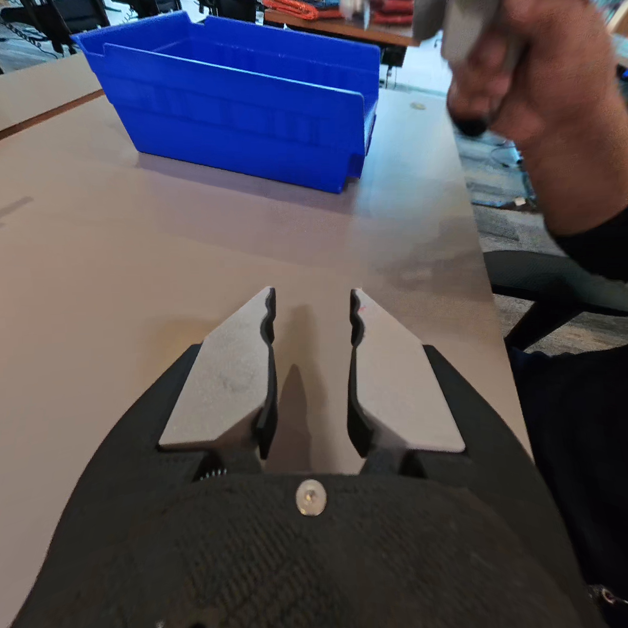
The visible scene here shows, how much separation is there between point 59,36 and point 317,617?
10.849ft

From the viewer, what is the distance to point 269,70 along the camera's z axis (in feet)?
1.291

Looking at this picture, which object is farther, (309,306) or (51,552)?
(309,306)

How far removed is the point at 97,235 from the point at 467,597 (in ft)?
1.063

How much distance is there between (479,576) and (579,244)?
38.8 centimetres

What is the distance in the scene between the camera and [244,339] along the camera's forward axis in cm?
9.5

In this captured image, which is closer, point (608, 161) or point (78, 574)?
point (78, 574)

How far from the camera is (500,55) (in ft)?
0.583

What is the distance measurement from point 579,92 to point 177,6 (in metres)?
4.195

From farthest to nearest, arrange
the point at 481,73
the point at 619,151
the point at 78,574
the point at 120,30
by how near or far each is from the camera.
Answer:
the point at 120,30 → the point at 619,151 → the point at 481,73 → the point at 78,574

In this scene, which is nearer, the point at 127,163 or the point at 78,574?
the point at 78,574

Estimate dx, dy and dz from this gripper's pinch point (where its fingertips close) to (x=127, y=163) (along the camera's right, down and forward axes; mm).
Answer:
(-224, -167, 166)

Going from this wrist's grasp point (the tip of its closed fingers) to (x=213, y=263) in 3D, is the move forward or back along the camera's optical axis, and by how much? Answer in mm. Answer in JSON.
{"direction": "forward", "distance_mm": 86}

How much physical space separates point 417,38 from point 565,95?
0.373 feet

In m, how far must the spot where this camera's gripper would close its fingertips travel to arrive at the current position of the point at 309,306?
0.068

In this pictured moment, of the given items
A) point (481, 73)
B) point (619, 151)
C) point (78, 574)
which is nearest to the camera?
point (78, 574)

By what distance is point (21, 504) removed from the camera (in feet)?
0.430

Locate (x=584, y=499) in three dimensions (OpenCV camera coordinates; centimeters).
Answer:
(22.6, 15.5, 22.0)

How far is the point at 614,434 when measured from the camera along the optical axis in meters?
0.223

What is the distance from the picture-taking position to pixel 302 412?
17.0cm

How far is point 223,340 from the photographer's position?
0.311ft

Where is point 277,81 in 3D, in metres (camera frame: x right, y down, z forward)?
(-0.033, -0.208, 0.236)

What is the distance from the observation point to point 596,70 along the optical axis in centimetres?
17.7

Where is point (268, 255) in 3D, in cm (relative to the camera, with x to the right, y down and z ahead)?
(-4.3, -5.6, 25.1)

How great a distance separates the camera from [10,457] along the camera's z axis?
5.58 inches

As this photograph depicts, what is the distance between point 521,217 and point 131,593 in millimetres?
2361

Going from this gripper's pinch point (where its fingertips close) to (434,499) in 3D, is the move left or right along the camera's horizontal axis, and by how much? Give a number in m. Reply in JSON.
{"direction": "right", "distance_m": 0.023}
